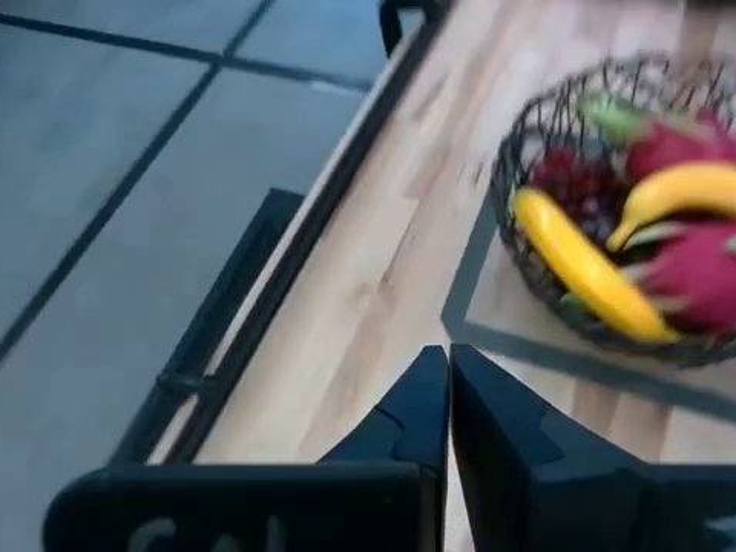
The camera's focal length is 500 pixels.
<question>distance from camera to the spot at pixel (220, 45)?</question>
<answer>About 2.37 m from the camera.</answer>
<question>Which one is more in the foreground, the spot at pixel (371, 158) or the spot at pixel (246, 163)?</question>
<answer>The spot at pixel (371, 158) is nearer the lens.</answer>
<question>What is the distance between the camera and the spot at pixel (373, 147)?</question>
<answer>About 0.66 m.</answer>
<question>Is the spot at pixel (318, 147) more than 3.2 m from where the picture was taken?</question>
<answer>No.</answer>
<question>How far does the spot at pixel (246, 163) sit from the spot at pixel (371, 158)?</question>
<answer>About 1.41 m, straight-line.</answer>
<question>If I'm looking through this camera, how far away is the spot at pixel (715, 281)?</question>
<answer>The camera is 0.38 m from the spot at pixel (715, 281).</answer>
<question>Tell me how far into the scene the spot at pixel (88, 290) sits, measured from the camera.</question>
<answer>Estimated at 1.83 m.</answer>
